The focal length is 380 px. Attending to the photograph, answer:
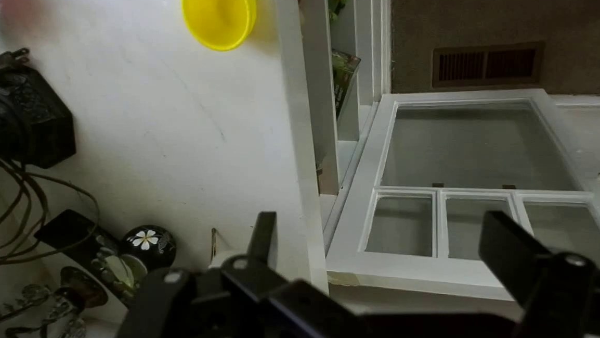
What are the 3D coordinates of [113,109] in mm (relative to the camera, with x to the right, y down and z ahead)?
(-205, -65, 426)

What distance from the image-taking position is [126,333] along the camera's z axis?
0.09 metres

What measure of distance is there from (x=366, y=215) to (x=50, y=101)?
0.54 m

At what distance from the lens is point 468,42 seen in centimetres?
123.7

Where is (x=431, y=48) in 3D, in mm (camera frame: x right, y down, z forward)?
(441, -402, 1271)

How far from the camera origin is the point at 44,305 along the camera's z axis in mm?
580

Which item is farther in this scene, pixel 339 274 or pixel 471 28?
pixel 471 28

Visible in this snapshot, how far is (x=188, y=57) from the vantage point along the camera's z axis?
14.37 inches

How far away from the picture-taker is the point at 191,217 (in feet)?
1.56

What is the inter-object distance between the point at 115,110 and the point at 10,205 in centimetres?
20.5

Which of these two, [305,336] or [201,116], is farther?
[201,116]

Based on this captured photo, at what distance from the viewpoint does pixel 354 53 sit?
0.97 metres

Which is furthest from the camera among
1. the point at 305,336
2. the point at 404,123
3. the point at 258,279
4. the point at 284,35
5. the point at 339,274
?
the point at 404,123

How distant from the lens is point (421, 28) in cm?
124.8

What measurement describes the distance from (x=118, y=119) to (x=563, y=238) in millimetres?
731

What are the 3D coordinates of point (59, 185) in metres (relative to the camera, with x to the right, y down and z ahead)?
(-0.316, 0.021, 0.508)

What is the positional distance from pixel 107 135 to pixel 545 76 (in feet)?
4.36

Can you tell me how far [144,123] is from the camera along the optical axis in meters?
0.42

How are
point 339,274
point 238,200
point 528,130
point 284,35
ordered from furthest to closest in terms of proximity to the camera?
point 528,130 → point 339,274 → point 238,200 → point 284,35

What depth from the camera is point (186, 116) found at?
401mm

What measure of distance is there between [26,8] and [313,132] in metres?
0.51

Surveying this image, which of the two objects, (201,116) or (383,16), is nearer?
(201,116)

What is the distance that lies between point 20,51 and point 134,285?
0.944 feet
